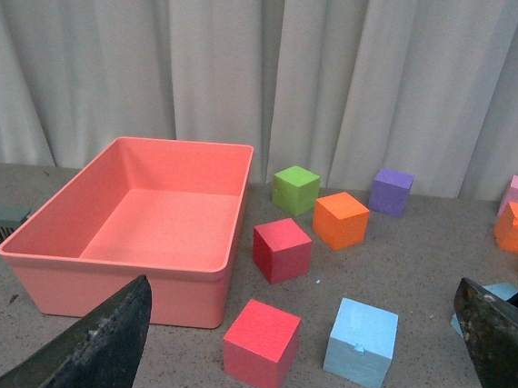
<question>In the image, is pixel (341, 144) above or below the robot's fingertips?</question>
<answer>above</answer>
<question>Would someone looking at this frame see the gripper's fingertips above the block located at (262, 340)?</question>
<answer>yes</answer>
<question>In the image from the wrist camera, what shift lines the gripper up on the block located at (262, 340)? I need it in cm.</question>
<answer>left 1.4 / down 20.5</answer>
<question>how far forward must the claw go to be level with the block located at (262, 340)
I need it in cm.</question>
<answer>16.7</answer>
